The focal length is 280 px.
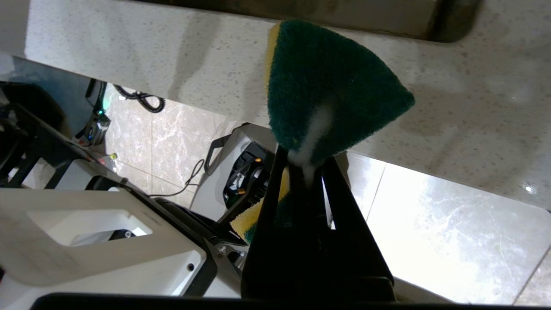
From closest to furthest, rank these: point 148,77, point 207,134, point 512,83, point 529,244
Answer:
point 512,83 < point 148,77 < point 529,244 < point 207,134

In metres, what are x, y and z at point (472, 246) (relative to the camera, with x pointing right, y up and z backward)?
(0.724, -0.342, -1.009)

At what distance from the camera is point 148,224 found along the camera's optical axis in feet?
1.30

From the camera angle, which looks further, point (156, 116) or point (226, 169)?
point (156, 116)

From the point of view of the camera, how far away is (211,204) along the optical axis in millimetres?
1147

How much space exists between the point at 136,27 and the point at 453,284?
4.299 ft

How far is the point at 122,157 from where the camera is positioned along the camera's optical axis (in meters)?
1.67

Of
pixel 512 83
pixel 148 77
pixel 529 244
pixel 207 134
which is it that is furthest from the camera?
pixel 207 134

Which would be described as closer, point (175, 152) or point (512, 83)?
point (512, 83)

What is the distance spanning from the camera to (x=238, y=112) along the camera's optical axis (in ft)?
0.95

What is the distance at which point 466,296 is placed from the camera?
1.05m

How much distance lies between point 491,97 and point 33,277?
1.199 feet

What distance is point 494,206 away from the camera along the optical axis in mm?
953

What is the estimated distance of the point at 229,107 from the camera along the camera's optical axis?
11.57 inches

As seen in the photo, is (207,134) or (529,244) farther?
(207,134)

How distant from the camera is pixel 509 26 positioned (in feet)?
0.62

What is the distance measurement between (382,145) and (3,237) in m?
0.32

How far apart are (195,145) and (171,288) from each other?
3.641 ft

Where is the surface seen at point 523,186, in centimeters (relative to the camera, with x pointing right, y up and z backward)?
(18.7, -2.4, -20.6)

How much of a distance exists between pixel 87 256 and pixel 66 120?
189.1 centimetres

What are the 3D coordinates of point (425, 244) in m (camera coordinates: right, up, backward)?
(0.584, -0.356, -1.075)

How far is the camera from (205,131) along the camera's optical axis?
1.40m

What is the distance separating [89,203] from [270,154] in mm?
707
